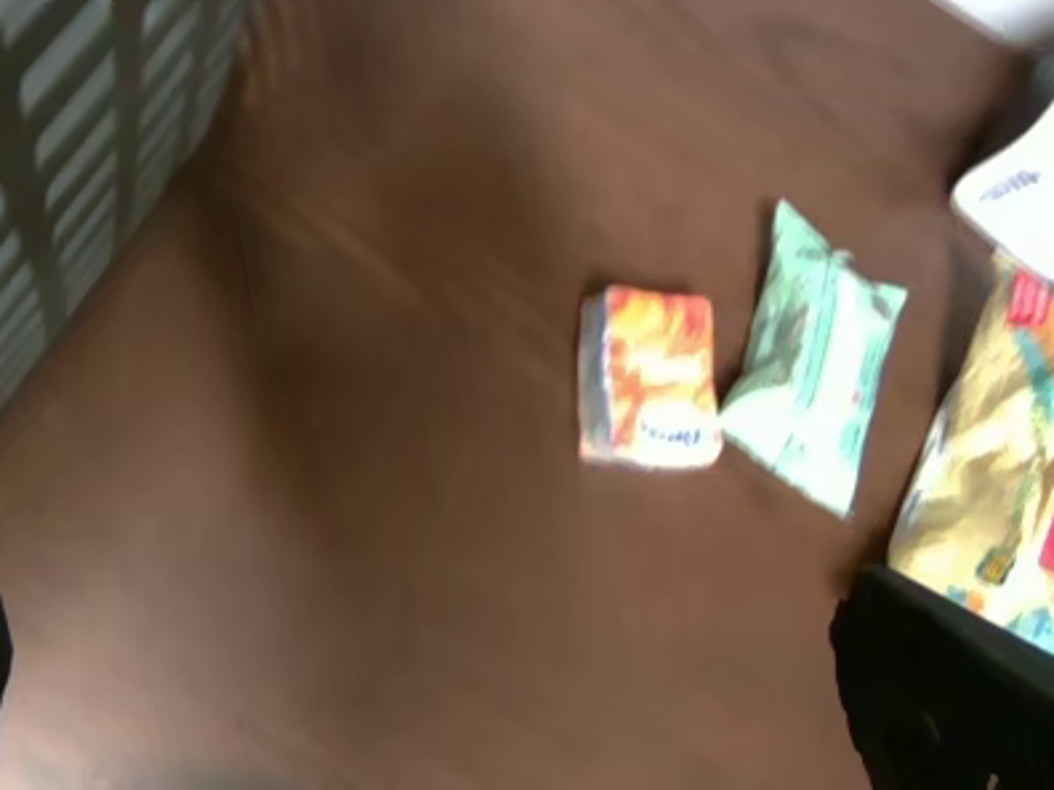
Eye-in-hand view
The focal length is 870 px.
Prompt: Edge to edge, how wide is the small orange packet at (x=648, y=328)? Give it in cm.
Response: 5.7cm

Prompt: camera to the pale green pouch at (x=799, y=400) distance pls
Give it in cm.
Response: 37.1cm

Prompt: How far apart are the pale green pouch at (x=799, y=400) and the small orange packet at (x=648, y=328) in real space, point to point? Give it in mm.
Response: 73mm

